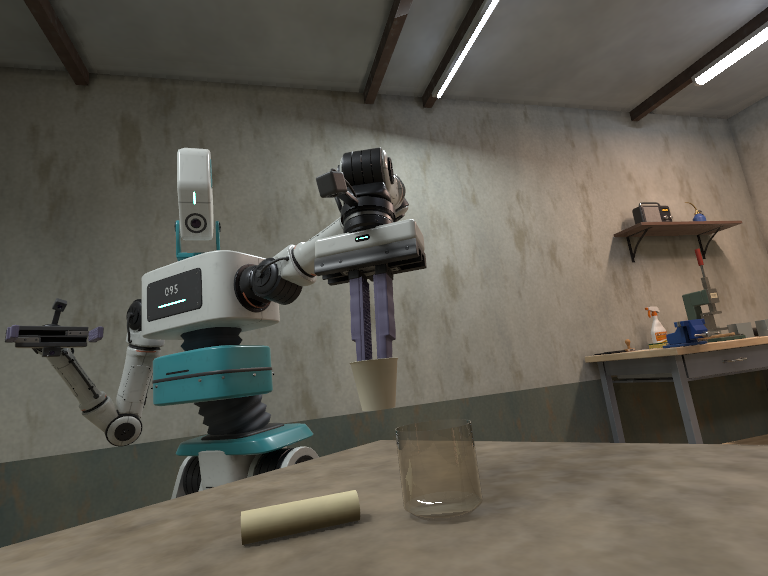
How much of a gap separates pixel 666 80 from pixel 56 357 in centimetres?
374.1

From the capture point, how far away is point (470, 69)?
265.0 cm

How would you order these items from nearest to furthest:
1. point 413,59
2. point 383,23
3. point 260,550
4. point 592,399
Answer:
point 260,550, point 383,23, point 413,59, point 592,399

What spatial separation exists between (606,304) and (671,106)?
68.54 inches

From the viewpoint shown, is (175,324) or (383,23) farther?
(383,23)

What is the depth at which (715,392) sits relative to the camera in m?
2.952

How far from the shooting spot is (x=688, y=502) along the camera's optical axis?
38.9cm

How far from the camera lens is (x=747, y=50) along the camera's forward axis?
100.25 inches

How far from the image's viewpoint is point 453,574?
0.305 m

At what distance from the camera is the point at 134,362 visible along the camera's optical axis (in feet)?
3.845

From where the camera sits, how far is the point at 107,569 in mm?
391

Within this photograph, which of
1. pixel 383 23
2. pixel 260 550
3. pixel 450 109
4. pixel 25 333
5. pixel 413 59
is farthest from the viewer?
pixel 450 109

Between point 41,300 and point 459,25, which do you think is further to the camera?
point 459,25

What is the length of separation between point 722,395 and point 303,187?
312.4 cm

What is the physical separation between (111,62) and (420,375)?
2.358 meters

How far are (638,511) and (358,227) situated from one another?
1.294 feet

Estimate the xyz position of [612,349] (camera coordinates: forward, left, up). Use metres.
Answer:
(2.814, -1.492, -0.401)

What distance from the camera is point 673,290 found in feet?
10.039

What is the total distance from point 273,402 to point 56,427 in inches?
37.29

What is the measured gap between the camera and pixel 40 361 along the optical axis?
1.979 m

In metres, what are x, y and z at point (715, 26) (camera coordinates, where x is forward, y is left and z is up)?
(2.526, -1.943, 1.533)

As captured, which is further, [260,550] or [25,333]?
[25,333]

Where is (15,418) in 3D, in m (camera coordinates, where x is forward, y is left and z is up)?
(1.908, 1.631, -0.578)
